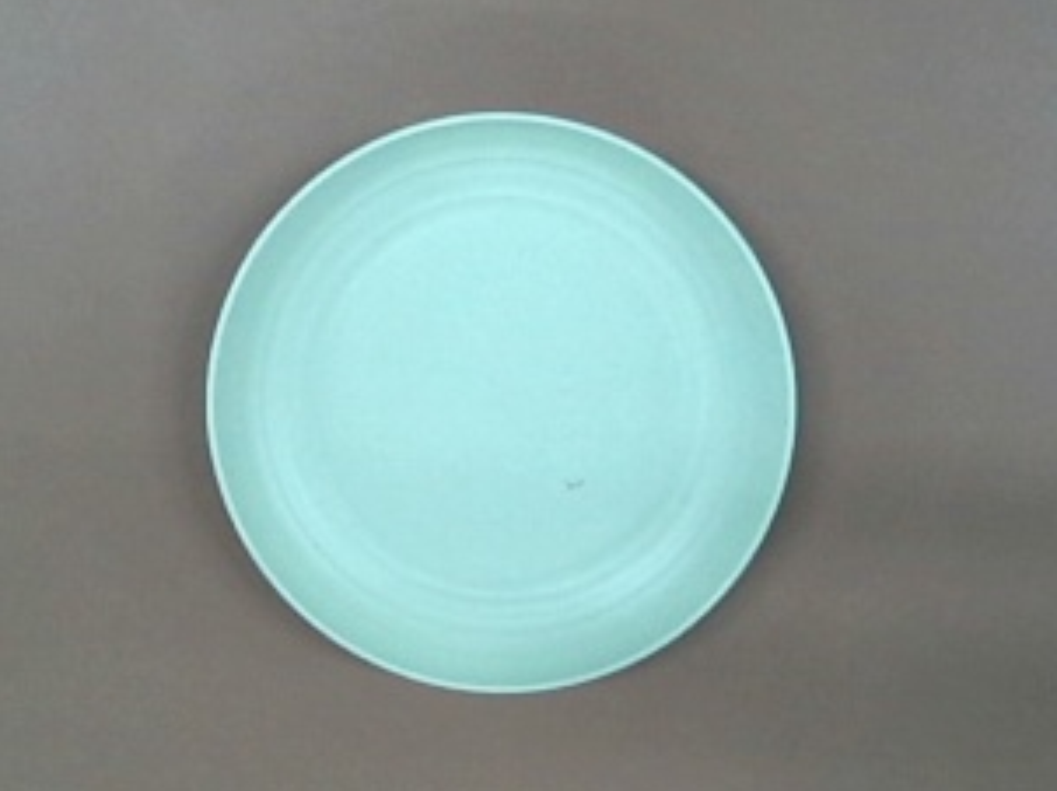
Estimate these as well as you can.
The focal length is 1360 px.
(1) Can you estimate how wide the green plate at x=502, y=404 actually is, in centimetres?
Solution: Roughly 23.0 cm.
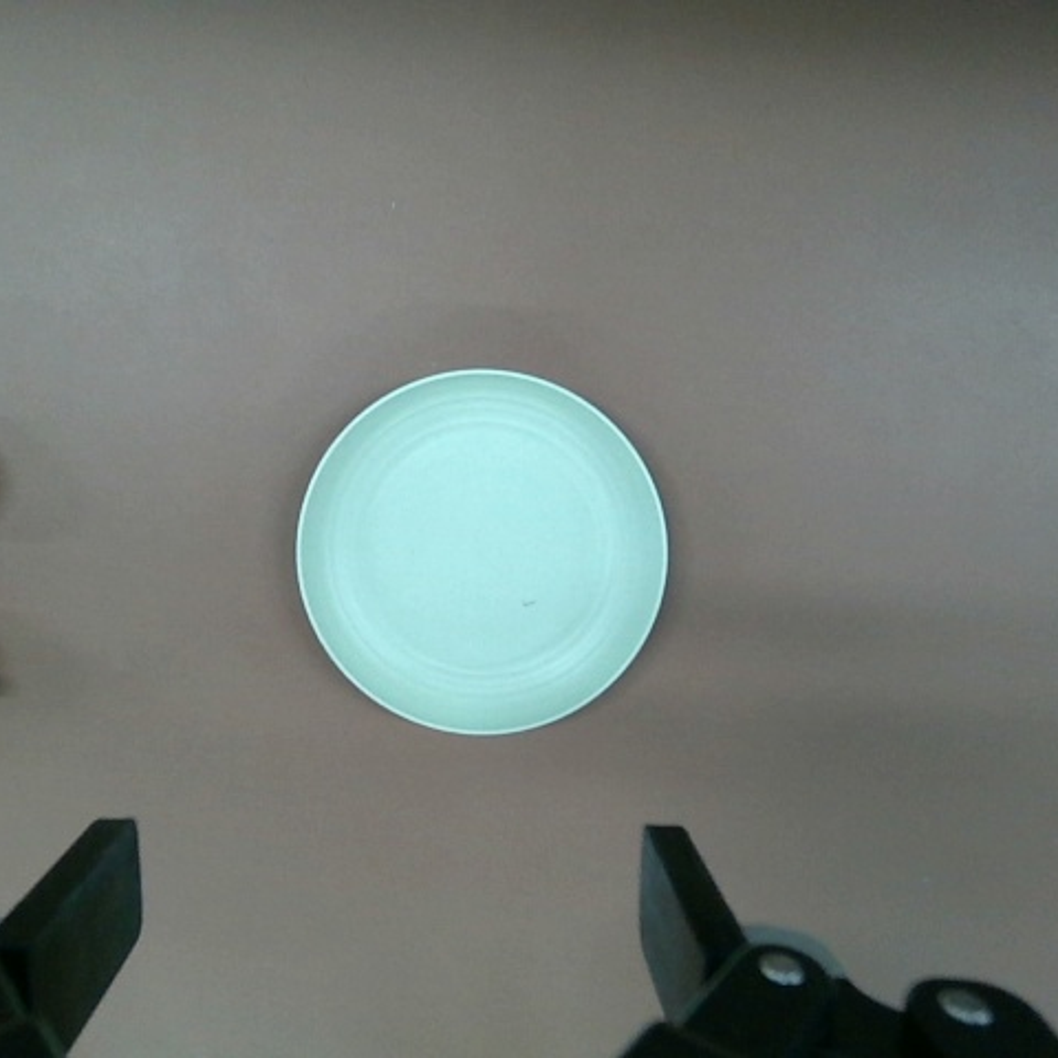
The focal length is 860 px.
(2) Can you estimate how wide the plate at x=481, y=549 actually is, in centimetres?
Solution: Roughly 23.0 cm.
